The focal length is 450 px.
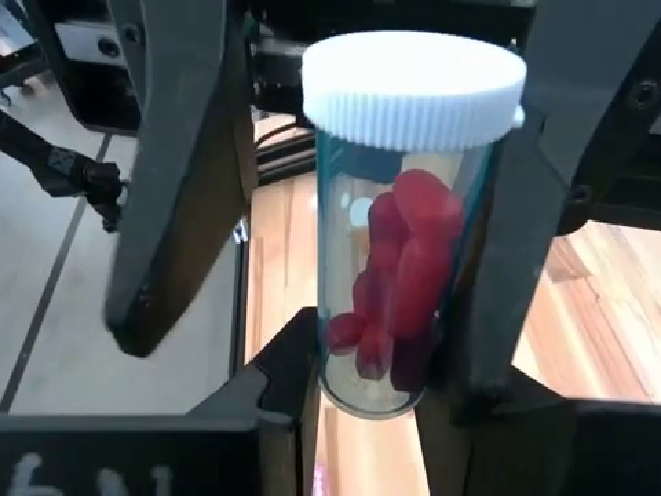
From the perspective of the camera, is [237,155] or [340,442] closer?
[237,155]

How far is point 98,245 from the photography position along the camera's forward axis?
213.6cm

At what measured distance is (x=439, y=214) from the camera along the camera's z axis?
0.206 feet

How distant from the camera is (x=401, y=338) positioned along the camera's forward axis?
7.6 centimetres

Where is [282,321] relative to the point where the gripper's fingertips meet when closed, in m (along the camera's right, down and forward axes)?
(-0.067, 0.074, 0.453)

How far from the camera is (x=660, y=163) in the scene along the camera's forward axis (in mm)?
119

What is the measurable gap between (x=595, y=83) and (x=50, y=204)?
115.83 inches

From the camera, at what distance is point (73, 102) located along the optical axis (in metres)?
0.128

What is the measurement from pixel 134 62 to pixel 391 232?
77mm

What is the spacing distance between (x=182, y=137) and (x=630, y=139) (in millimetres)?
88

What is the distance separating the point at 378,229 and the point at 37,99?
420.9cm

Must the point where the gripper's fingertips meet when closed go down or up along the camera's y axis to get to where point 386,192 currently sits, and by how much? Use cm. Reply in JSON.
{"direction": "up", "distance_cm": 2.7}

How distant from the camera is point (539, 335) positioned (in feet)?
1.504

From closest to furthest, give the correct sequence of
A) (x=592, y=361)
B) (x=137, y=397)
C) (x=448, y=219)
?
(x=448, y=219) → (x=592, y=361) → (x=137, y=397)

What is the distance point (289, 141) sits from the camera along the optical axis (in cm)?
74.0

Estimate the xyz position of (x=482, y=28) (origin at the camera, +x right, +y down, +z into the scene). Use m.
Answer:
(0.034, -0.049, 0.100)

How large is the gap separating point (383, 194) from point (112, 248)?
228.0cm

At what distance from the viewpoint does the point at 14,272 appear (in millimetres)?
2224

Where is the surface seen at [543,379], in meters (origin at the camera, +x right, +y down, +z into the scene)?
(0.203, 0.126, 0.433)

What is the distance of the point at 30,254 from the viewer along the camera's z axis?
2268 millimetres

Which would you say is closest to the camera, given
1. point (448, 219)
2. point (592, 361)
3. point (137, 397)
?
point (448, 219)

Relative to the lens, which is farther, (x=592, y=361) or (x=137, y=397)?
(x=137, y=397)

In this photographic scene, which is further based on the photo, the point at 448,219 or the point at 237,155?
the point at 237,155

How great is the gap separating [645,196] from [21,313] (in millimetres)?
2445

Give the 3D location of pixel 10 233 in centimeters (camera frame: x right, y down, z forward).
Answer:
(-181.9, -8.2, 244.7)

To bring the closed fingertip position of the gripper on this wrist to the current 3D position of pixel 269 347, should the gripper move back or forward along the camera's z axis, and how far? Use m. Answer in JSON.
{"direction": "back", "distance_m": 0.028}

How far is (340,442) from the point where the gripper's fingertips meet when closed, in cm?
38.8
